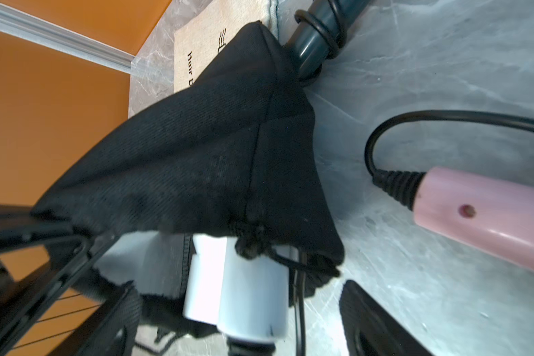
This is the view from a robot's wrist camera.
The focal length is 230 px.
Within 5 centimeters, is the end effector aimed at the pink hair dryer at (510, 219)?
nope
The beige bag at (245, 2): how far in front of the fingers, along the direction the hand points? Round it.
27 centimeters
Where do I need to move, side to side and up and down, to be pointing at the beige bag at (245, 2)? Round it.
right 0 centimeters, then up 13 centimeters
